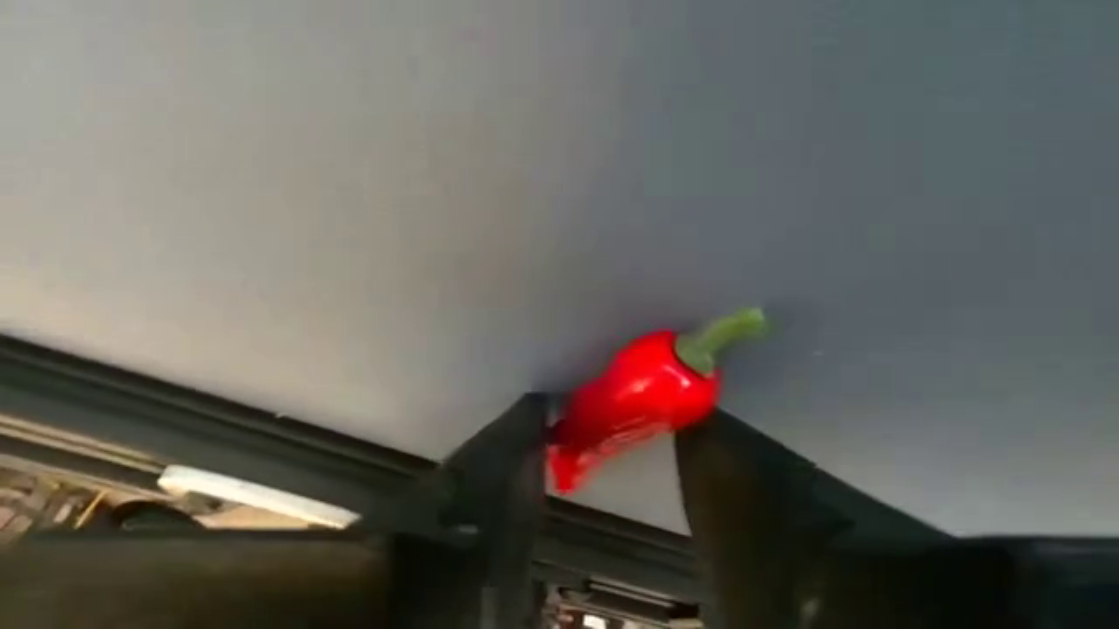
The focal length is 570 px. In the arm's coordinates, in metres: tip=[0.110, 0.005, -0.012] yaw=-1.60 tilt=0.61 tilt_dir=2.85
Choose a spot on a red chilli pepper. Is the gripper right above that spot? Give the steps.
Red chilli pepper: at (639, 393)
Where the gripper would land: (617, 418)
Gap right in the picture ≈ 0.003 m
Gap up in the picture ≈ 0.015 m
Picture right, in the arm's axes = (cos(yaw), sin(yaw)) = (cos(-1.60), sin(-1.60)) = (-0.029, -1.000)
Picture up, in the arm's axes = (-sin(yaw), cos(yaw)) = (1.000, -0.029)
Move = gap right * picture right + gap up * picture up = 0.003 * (-0.029, -1.000) + 0.015 * (1.000, -0.029) = (0.015, -0.003) m
New position = tip + move = (0.110, 0.005) + (0.015, -0.003) = (0.125, 0.002) m
Distance to move = sqrt(0.015^2 + (-0.003)^2) = 0.015 m
Lined up (within 0.02 m)? 0.015 < 0.02, so yes
